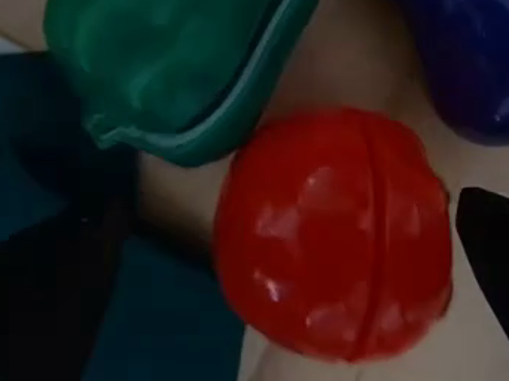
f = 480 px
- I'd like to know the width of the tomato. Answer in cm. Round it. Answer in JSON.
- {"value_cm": 5}
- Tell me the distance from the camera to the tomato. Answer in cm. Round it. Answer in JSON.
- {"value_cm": 9}
